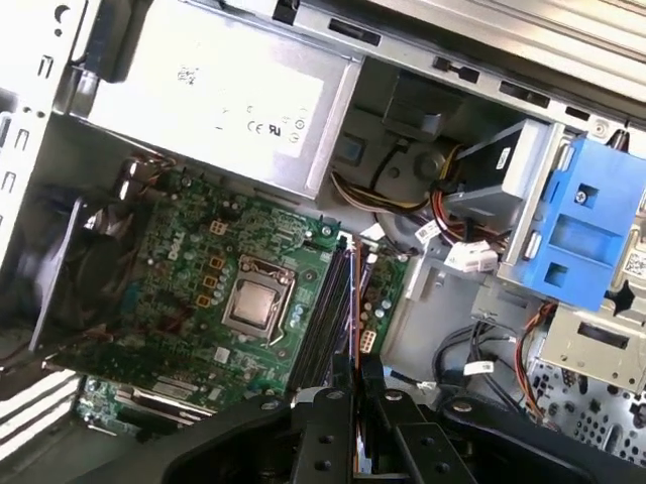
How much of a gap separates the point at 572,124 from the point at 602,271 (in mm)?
78

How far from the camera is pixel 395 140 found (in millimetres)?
363

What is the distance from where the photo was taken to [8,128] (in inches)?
7.72

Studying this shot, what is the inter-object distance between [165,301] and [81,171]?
149 mm

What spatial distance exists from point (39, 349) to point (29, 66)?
150 millimetres

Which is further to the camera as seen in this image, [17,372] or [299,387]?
[299,387]

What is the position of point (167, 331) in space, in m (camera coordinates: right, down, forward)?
(-0.143, 0.077, 0.362)

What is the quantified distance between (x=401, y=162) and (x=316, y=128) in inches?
6.73

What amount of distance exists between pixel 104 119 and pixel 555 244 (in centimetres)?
24.9

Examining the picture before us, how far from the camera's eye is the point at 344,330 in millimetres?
354

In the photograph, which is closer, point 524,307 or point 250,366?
point 524,307

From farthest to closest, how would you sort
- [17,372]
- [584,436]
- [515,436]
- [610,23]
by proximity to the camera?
[584,436] > [17,372] > [610,23] > [515,436]

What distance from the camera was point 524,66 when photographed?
0.195 m

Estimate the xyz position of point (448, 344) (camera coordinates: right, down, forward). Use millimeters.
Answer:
(117, 92, 371)

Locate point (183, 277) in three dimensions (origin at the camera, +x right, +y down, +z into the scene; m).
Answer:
(-0.125, 0.028, 0.354)

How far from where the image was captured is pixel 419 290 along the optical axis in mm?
366

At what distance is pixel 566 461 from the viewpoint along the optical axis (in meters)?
0.081

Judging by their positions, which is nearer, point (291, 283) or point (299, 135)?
point (299, 135)

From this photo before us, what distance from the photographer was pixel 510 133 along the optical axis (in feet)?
0.739

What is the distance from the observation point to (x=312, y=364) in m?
0.358

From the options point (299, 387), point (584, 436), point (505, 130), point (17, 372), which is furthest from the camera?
point (299, 387)

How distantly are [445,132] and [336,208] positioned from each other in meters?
0.115

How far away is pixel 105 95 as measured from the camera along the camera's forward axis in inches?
8.28
